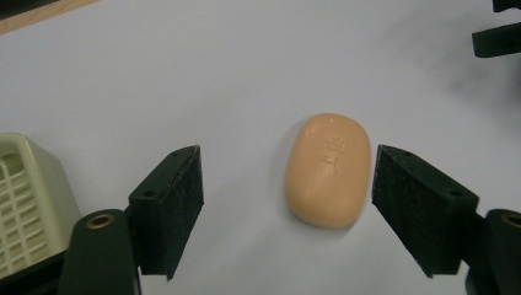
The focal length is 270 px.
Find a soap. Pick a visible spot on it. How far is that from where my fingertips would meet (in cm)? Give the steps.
Where the fingertips would meet: pixel (283, 165), depth ~ 11.4 cm
Soap: pixel (328, 172), depth ~ 17.9 cm
Forward = object depth - fingertip depth = 17.9 - 11.4 = 6.5 cm
Right of the fingertips ~ 3.6 cm
Down from the fingertips ~ 0.9 cm
Total distance = sqrt(forward**2 + right**2 + down**2) = sqrt(6.5**2 + 3.6**2 + 0.9**2) = 7.5 cm
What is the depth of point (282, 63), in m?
0.27
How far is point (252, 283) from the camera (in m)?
0.16
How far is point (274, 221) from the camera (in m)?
0.18
